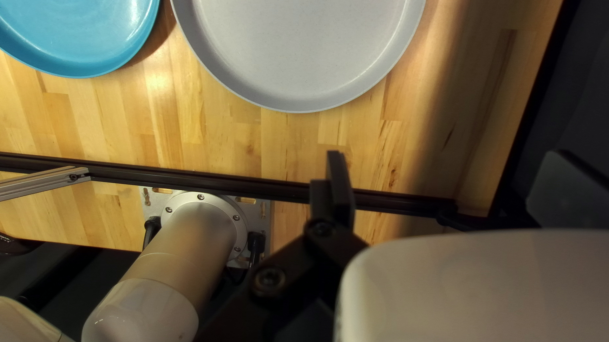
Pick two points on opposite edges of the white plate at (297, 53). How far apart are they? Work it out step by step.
True span ≈ 21.3 cm
Edge pixels: (197, 56), (400, 56)
Span in the image = 400 - 197 = 203 px
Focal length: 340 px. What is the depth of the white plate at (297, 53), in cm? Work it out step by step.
Depth = focal length × true span / span in the image = 340 × 21.3 / 203 = 35.7 cm
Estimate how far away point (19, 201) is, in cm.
51.6
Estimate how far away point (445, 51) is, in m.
0.352
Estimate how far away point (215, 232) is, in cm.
41.7
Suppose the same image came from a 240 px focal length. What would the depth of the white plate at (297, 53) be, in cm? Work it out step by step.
Depth = focal length × true span / span in the image = 240 × 21.3 / 203 = 25.2 cm
